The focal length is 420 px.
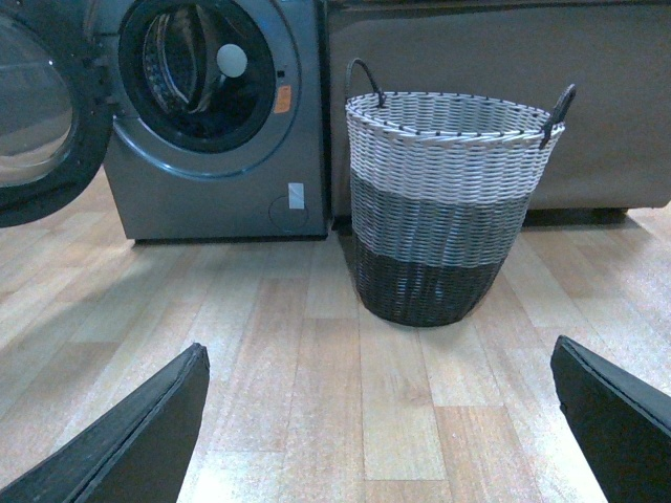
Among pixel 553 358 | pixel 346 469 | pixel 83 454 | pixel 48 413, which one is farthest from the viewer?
pixel 48 413

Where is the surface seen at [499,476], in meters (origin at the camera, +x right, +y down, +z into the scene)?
(0.235, 0.316, 0.594)

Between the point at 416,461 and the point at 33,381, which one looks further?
the point at 33,381

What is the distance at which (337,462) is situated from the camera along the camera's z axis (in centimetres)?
61.4

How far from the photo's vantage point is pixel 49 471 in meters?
0.06

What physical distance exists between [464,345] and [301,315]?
35.0 centimetres

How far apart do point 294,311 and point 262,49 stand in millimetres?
565

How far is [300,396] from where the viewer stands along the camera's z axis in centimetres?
74.1

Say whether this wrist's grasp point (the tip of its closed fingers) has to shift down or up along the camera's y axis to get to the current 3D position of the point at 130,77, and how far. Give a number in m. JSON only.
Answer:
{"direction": "up", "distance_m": 0.410}

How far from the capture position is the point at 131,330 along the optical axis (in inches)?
35.81

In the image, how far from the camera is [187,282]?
1.03 m

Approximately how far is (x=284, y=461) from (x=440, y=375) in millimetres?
322

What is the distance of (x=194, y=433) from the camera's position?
0.304ft

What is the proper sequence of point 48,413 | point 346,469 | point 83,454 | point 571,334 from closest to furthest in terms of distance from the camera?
point 83,454, point 346,469, point 48,413, point 571,334

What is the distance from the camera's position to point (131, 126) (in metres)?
0.95

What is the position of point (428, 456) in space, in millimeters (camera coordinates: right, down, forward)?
(139, 301, 625)

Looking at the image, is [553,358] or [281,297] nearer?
[553,358]

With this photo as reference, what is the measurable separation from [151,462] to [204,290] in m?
0.97

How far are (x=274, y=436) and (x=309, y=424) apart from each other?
6.0cm

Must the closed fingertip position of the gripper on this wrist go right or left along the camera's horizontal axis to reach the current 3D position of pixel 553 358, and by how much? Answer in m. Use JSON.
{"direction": "right", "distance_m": 0.042}

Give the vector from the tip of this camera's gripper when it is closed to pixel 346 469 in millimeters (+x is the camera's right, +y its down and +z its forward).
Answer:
(8, 288, 503)

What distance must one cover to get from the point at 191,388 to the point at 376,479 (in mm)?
584

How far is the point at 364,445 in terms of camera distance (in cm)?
64.1

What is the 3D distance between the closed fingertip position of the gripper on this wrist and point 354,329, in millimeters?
793

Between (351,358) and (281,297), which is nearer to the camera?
(351,358)

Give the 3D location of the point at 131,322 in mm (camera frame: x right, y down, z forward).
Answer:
(-459, 147, 934)

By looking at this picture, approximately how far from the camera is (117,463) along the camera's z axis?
6.6cm
